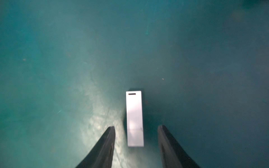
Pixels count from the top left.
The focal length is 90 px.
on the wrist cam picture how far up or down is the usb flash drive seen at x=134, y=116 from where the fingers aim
Up: 9 millimeters.
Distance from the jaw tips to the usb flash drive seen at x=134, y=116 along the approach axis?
14 millimeters.
